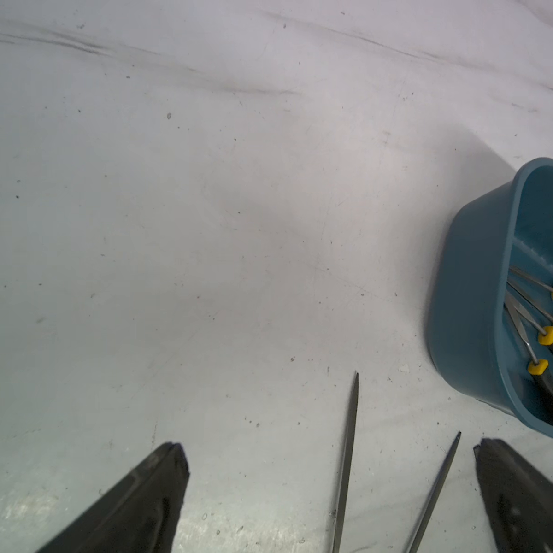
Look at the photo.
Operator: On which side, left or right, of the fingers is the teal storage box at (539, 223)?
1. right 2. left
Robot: 1
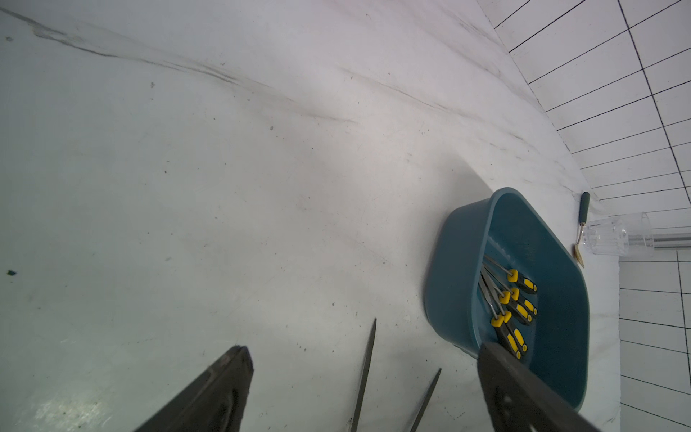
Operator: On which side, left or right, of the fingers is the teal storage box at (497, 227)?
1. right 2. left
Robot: 1
